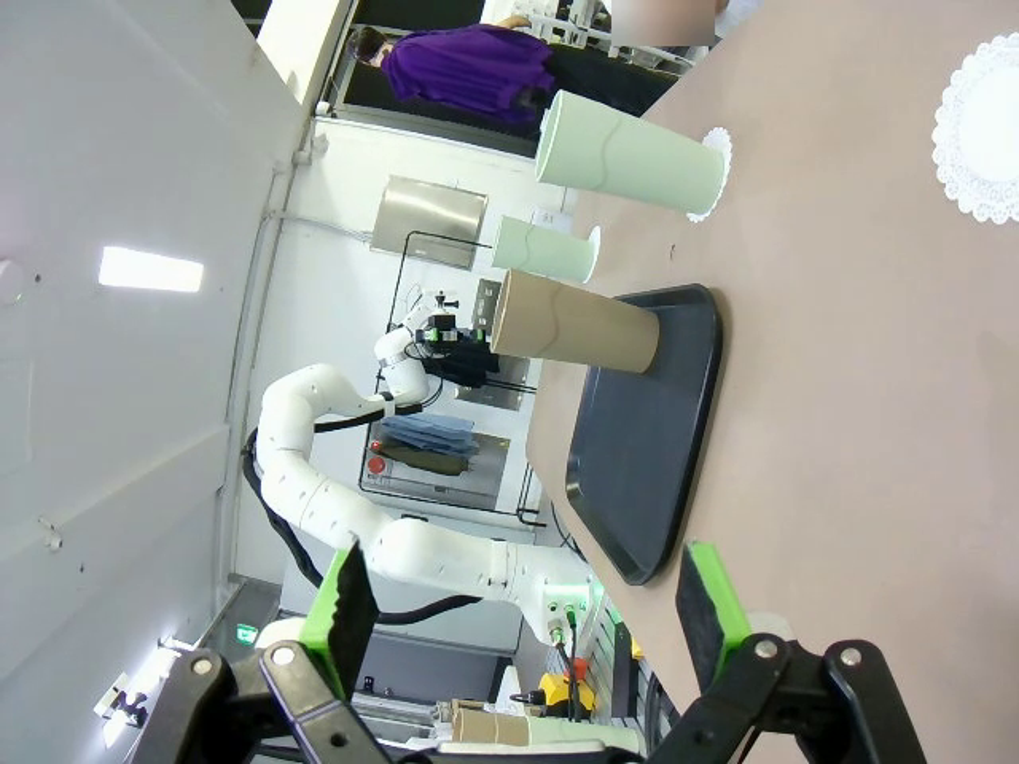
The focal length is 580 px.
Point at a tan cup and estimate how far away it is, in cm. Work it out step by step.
Pixel: (550, 319)
Opposite edges: (572, 362), (581, 289)
Apparent size = sqrt((581 - 572)^2 + (362 - 289)^2) = 74 px
Physical size: about 7.1 cm
Distance = focal length * physical size / apparent size = 580 * 7.1 / 74 = 55.6 cm
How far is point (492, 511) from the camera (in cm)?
440.1
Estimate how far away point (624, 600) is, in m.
0.513
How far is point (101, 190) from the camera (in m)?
1.800
